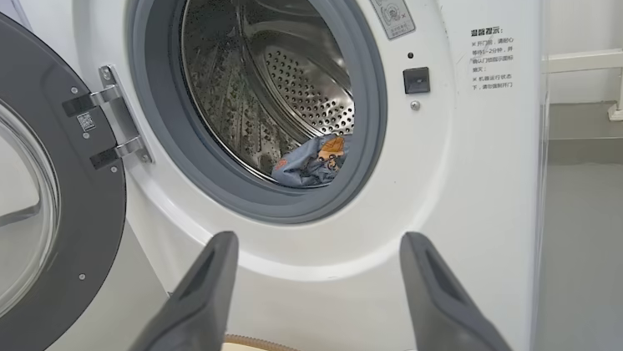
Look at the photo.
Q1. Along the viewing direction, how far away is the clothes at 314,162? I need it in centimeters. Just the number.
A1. 53

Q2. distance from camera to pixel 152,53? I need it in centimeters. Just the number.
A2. 48

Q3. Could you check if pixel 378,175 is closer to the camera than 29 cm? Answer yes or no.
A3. No.

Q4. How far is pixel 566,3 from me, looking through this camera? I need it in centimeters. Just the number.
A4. 92

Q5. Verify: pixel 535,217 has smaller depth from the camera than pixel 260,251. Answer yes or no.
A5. Yes.

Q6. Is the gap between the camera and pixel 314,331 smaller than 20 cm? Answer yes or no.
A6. No.

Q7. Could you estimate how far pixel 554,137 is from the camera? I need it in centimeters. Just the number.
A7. 97

